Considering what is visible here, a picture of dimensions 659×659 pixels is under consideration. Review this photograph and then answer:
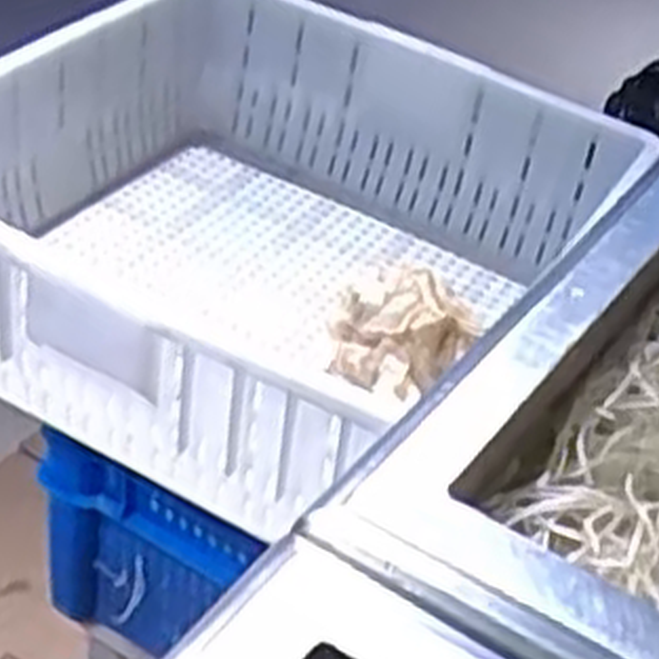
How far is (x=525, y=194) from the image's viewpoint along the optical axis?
117.7 centimetres

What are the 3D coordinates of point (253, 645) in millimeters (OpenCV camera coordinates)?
(-36, 151, 630)

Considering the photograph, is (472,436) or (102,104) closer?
(472,436)

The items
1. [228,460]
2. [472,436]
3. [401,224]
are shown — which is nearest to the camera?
[472,436]

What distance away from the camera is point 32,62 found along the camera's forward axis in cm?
106.9

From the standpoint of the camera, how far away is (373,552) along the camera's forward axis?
2.025 feet

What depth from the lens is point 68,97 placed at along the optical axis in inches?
44.53

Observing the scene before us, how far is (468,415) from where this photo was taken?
0.691 metres

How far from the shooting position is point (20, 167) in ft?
3.596

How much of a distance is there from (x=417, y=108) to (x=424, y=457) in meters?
0.578

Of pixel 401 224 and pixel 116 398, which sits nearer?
pixel 116 398

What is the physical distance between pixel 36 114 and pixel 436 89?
0.350 metres

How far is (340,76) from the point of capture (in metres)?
1.202

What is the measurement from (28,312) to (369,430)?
0.253m

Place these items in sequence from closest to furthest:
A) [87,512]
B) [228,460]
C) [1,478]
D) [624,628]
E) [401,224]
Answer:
[624,628] → [228,460] → [87,512] → [401,224] → [1,478]

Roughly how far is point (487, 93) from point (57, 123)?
0.376 metres

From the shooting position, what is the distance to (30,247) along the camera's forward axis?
0.836m

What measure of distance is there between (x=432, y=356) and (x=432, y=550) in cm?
35.8

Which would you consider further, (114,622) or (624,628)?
(114,622)

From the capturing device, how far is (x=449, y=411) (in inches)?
26.97

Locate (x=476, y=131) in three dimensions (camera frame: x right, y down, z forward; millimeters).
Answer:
(133, -179, 1171)

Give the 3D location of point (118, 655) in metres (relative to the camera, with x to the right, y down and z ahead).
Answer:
(-0.191, 0.296, 1.193)

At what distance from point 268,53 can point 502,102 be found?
0.774 ft
